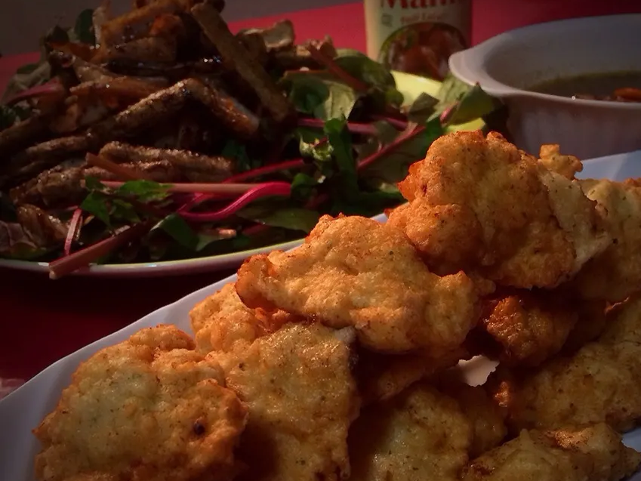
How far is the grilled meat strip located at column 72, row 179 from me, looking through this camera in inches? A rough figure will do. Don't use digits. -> twenty inches
